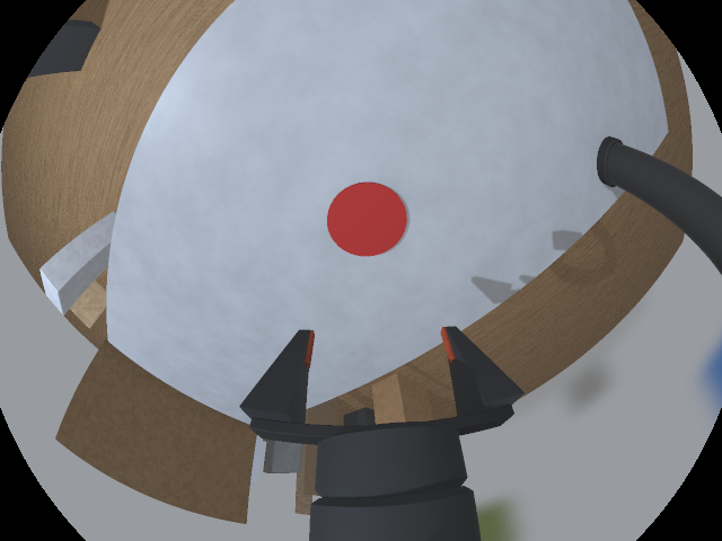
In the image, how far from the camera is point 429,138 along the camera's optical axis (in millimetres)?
232

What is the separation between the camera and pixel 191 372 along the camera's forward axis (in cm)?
48.2

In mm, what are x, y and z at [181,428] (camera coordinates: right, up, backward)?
(-558, -492, -480)

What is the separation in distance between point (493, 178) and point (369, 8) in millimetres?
253

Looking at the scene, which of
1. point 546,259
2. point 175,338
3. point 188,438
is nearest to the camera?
point 546,259

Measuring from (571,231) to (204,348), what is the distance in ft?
2.471

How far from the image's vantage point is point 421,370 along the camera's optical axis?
83.52 inches

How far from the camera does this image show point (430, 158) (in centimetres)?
24.6

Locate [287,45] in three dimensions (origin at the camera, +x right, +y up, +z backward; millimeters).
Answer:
(-77, 234, -163)

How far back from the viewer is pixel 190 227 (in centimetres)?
27.1

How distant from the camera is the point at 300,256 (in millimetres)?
310

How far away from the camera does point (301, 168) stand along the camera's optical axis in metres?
0.246

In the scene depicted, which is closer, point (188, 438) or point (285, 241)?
point (285, 241)

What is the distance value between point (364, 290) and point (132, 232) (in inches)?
15.66

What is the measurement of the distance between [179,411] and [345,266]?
74.3 cm

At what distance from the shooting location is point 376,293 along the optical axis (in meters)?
0.352

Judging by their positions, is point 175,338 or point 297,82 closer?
point 297,82

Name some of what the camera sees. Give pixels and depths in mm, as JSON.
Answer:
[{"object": "coaster", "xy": [367, 219], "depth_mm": 282}]
